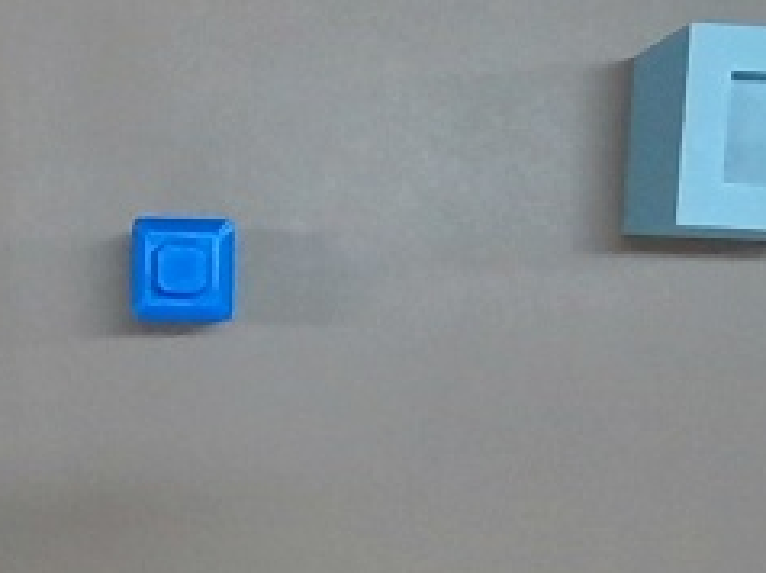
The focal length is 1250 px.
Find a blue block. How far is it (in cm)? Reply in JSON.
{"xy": [757, 117], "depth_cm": 56.7}
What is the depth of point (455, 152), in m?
0.631
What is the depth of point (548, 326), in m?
0.642
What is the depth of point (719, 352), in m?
0.647
